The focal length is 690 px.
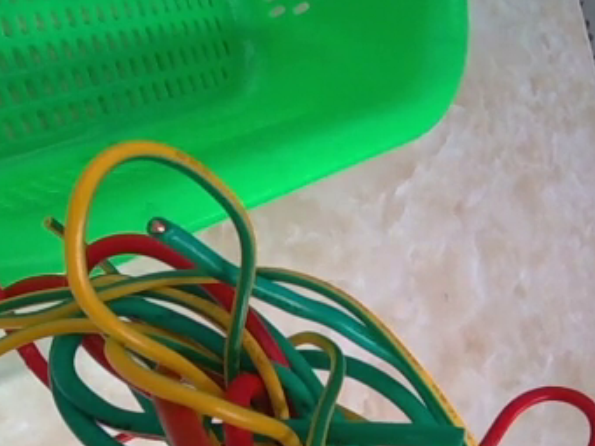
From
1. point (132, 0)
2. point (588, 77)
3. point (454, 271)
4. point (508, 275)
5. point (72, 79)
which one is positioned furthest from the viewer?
point (588, 77)

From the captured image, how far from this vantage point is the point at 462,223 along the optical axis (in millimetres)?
429

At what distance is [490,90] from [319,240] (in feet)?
0.672

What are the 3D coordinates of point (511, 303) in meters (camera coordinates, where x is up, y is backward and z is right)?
(-0.053, -0.450, 0.140)

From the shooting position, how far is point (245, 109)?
0.314 meters

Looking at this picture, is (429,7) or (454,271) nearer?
(429,7)

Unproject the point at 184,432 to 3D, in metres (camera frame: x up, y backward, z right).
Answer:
(-0.022, -0.072, -0.012)

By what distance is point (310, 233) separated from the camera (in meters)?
0.340

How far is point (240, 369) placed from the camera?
9.1cm

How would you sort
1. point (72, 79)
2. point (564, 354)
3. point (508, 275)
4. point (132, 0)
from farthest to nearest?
point (564, 354)
point (508, 275)
point (132, 0)
point (72, 79)

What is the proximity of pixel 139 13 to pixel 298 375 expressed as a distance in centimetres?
23.3

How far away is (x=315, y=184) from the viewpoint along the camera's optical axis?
0.349m

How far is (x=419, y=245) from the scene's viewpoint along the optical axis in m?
0.396

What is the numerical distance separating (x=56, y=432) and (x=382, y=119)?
0.521 ft

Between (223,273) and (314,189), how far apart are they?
24.9cm

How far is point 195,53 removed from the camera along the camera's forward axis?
307 millimetres

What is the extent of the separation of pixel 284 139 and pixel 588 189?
415 mm

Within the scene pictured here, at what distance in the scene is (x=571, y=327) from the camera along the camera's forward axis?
0.497 m

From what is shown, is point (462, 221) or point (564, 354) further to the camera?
point (564, 354)

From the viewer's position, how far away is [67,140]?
26.1cm

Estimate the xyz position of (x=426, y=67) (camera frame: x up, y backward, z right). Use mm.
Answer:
(58, -267, 49)

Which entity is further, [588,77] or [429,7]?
[588,77]

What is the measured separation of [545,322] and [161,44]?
1.060 feet
